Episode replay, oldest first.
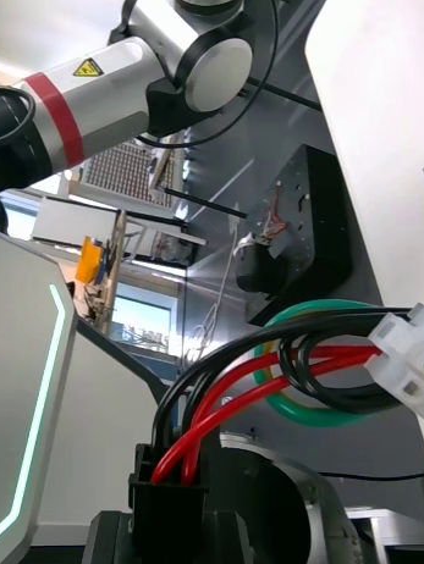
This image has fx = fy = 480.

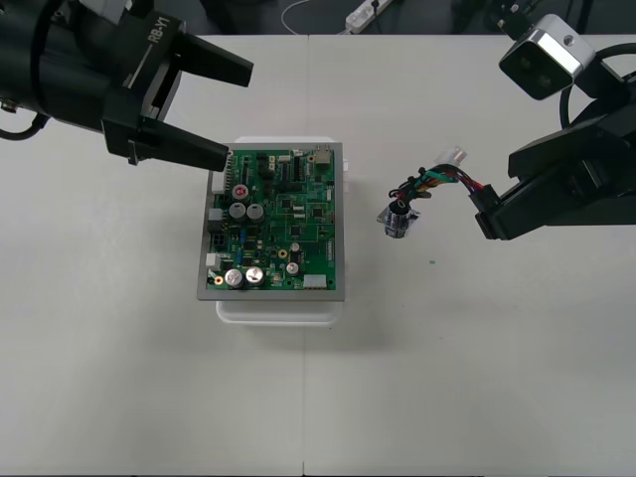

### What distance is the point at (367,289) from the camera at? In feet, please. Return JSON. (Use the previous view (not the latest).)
{"estimate_ft": 5.9}

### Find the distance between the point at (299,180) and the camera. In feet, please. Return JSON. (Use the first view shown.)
{"estimate_ft": 7.2}

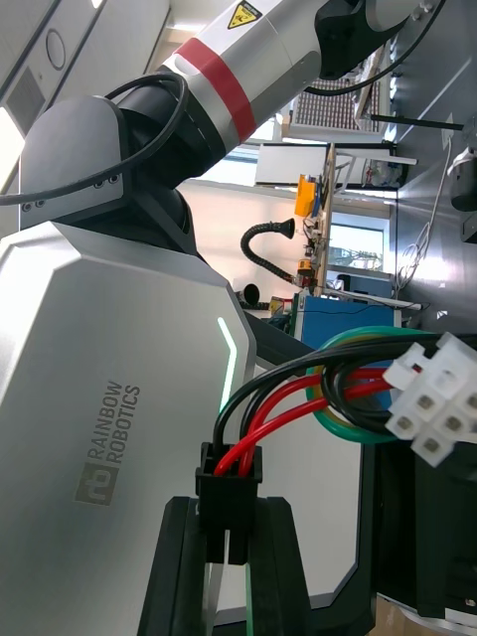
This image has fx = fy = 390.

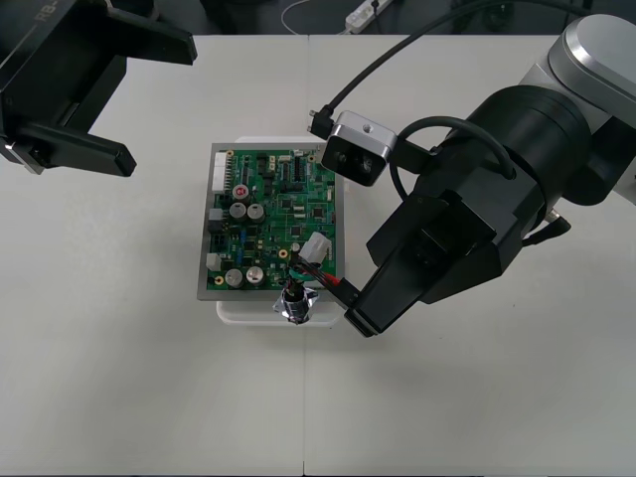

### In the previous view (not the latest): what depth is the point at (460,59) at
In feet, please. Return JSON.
{"estimate_ft": 8.2}

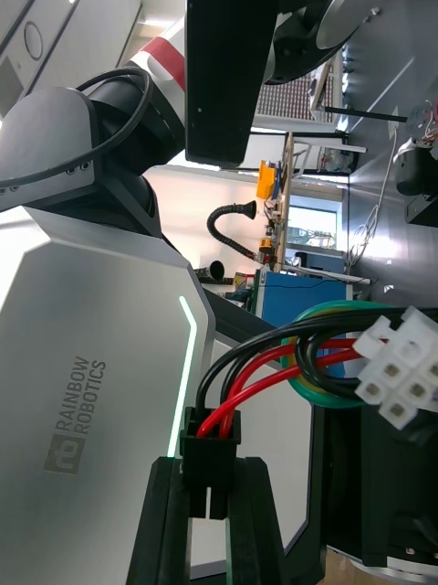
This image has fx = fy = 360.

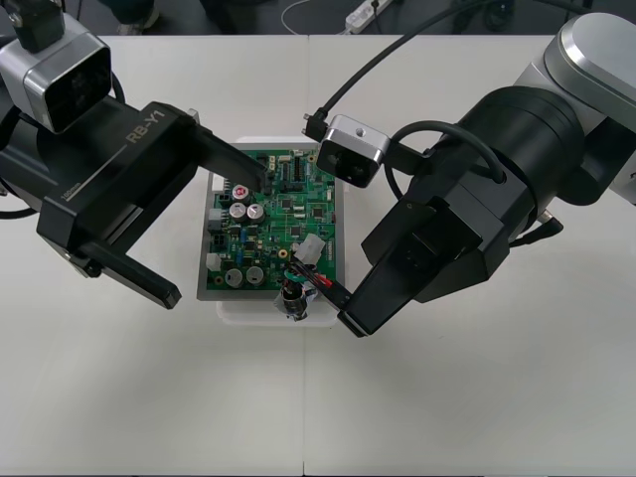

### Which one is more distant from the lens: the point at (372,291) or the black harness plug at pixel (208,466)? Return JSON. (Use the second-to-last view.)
{"estimate": "point at (372,291)"}

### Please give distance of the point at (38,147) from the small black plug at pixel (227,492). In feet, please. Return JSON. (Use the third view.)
{"estimate_ft": 1.1}

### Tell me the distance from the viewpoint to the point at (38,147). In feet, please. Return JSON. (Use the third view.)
{"estimate_ft": 1.0}

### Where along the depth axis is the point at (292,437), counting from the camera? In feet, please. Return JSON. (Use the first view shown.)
{"estimate_ft": 6.5}

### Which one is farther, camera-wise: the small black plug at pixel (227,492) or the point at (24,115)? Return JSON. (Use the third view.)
{"estimate": "point at (24,115)"}

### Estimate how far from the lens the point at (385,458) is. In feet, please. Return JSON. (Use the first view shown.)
{"estimate_ft": 4.9}

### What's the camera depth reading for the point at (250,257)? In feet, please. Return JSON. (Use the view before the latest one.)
{"estimate_ft": 11.1}

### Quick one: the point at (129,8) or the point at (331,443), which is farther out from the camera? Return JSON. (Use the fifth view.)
{"estimate": "point at (129,8)"}

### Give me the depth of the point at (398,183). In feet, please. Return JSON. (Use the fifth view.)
{"estimate_ft": 5.5}

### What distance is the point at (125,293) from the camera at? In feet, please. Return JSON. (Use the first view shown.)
{"estimate_ft": 13.4}

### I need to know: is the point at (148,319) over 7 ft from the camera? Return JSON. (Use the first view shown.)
{"estimate": true}

